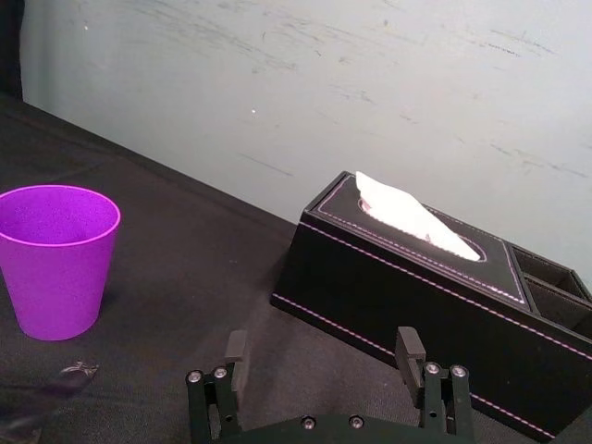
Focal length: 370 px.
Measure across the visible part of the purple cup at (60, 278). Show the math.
Physical size ≈ 9.5 cm
Edge pixels: (60, 185), (60, 339)
Apparent size = 339 - 185 = 154 px
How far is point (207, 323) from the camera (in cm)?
27.5
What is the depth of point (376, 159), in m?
0.638
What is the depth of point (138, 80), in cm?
74.0
